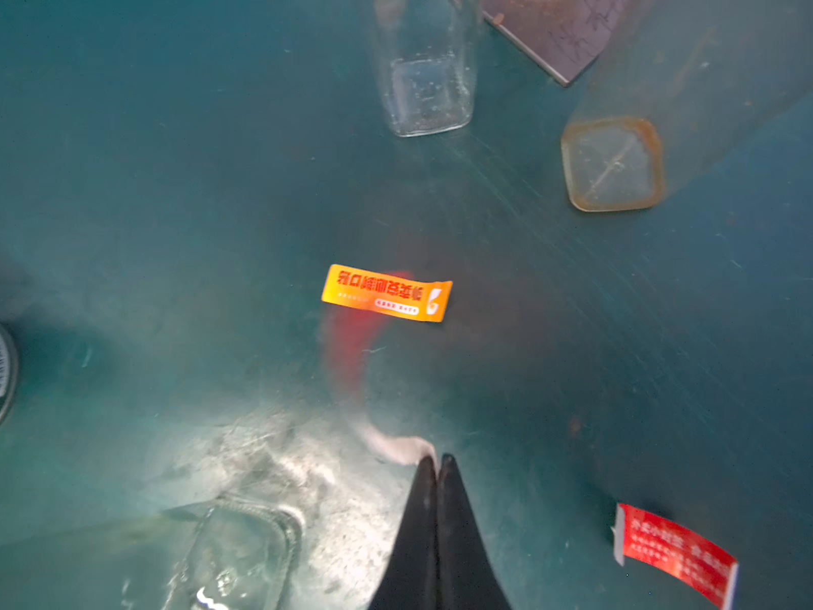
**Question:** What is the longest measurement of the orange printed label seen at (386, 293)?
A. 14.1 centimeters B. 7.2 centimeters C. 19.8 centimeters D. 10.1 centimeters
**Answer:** B

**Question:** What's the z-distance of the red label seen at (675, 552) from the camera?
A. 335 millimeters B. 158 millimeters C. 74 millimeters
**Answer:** B

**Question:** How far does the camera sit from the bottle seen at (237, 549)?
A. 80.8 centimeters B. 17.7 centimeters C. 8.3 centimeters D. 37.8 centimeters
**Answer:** B

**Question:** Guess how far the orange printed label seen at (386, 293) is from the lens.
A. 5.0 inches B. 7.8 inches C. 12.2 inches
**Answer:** B

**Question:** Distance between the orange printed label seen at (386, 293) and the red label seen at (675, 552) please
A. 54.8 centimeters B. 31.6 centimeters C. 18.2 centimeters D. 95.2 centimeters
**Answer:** C

